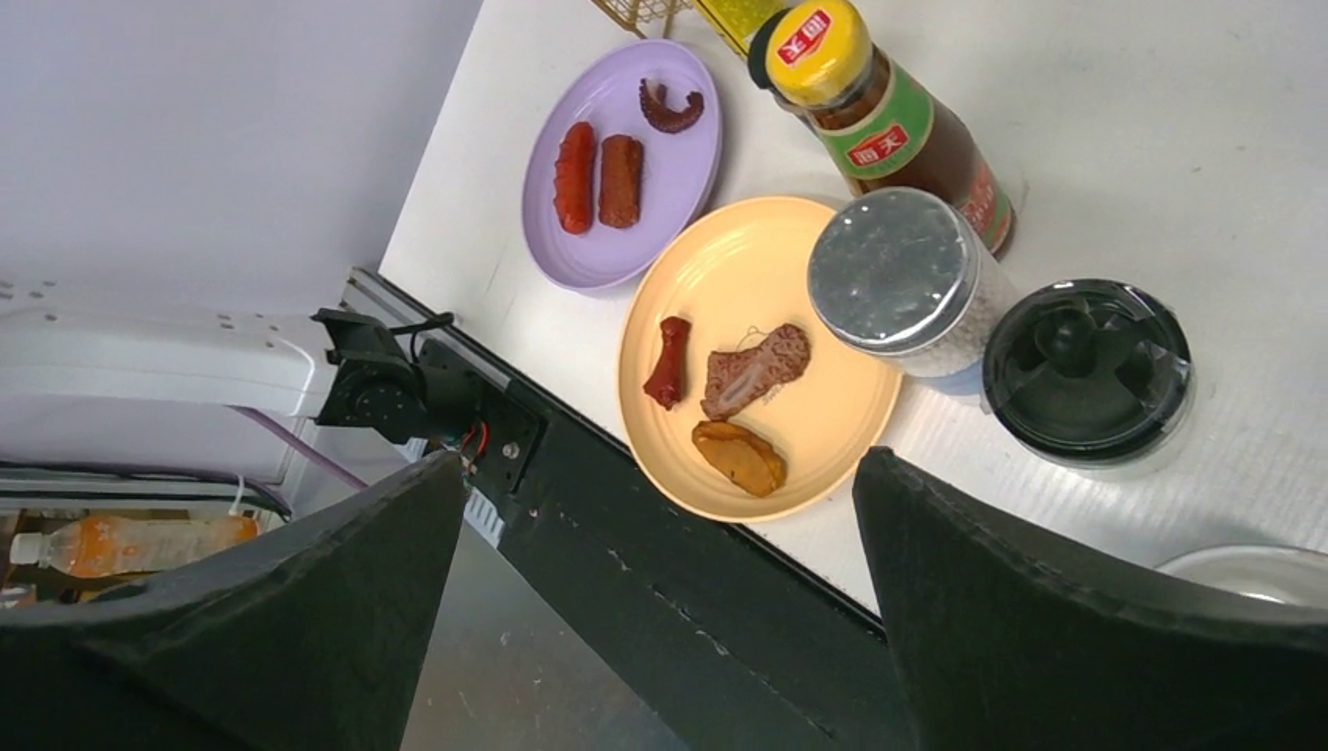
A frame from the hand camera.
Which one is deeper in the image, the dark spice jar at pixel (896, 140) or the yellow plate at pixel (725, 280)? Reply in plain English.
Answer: Between the dark spice jar at pixel (896, 140) and the yellow plate at pixel (725, 280), the one that lies farther from the camera is the yellow plate.
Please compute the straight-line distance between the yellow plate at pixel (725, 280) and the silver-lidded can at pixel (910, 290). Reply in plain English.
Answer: The straight-line distance between the yellow plate at pixel (725, 280) and the silver-lidded can at pixel (910, 290) is 0.232m.
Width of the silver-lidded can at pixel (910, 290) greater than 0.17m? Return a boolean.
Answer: false
